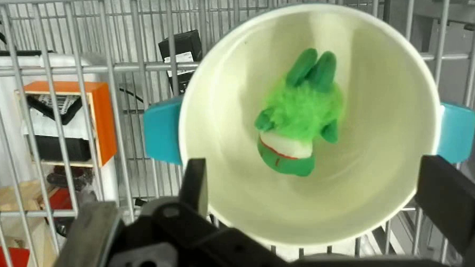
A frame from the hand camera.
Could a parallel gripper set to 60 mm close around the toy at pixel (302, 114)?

Yes

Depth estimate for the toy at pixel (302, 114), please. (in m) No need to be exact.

Depth: 0.21 m.

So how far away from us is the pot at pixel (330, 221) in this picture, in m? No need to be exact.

The pot at pixel (330, 221) sits about 0.22 m away.

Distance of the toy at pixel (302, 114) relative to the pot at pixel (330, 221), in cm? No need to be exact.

About 6 cm.

